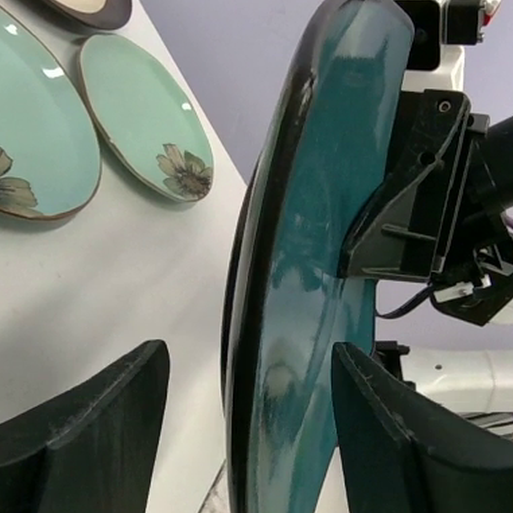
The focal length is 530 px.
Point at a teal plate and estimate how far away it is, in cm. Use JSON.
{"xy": [144, 115], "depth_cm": 57.0}
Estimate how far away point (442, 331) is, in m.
0.83
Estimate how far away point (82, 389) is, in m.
0.10
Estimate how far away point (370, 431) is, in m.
0.09
